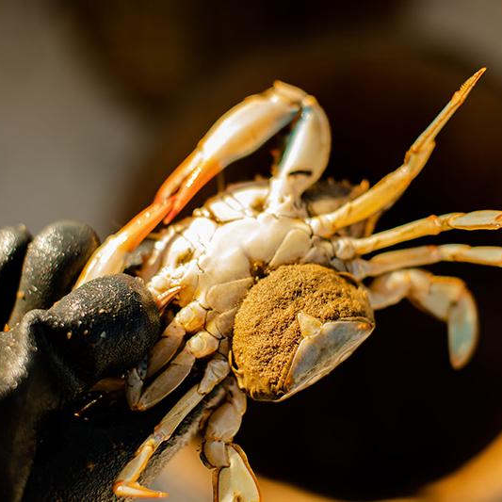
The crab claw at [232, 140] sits 35.5 centimeters from the camera.
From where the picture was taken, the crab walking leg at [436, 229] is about 33.8 centimeters away.
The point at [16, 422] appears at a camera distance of 27.9 centimeters.
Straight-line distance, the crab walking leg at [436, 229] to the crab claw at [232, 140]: 7.7 centimeters.
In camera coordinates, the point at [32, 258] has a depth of 32.9 centimeters.
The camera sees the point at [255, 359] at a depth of 31.2 centimeters.
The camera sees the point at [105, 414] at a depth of 32.2 centimeters.
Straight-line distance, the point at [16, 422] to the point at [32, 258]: 6.7 centimeters.
